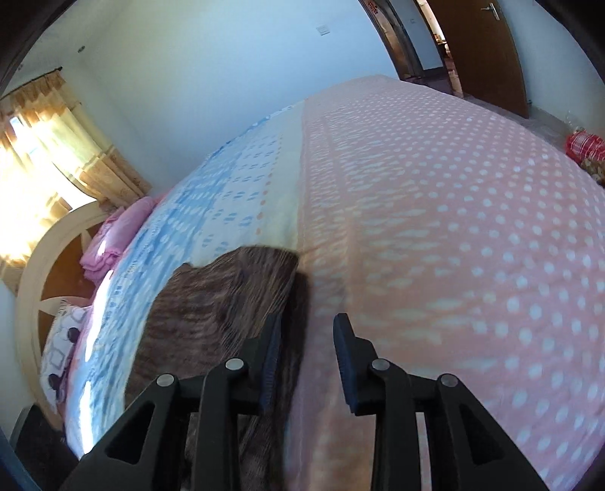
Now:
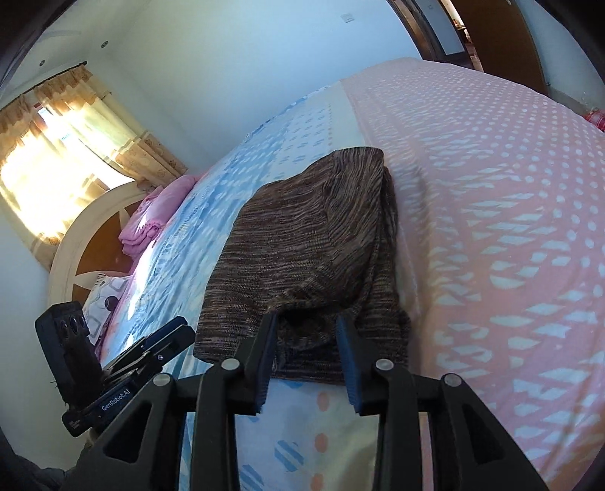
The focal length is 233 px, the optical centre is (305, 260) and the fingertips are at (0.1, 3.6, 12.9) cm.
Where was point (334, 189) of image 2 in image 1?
[230, 312]
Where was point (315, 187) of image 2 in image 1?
[215, 300]
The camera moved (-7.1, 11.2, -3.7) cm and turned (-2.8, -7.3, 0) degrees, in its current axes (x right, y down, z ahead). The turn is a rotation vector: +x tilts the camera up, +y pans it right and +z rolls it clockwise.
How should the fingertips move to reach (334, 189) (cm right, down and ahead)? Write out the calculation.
In image 1: (230, 312)
Lens distortion: small
Corrected for the turn = (230, 312) rotated by (2.8, 7.3, 0) degrees = (262, 299)
Shift in y = 299 − 189 = 110 px
Pixels from centre = 299 − 260 = 39 px
Depth = (focal length × move down − pixels from centre × move ahead) ÷ shift = (233 × 11.2 − 39 × (-3.7)) ÷ 110 = (2609.6 − (-144.3)) ÷ 110 = 2753.9 ÷ 110 = 25.0 cm
Right of the camera ≈ 3.3 cm
Down from the camera ≈ -7.9 cm
From the fingertips = (right, down, depth) − fingertips = (3.3, -7.9, 25.0) − (0.1, 3.6, 12.9) = (3.2, -11.5, 12.1) cm
Between the fingers? no
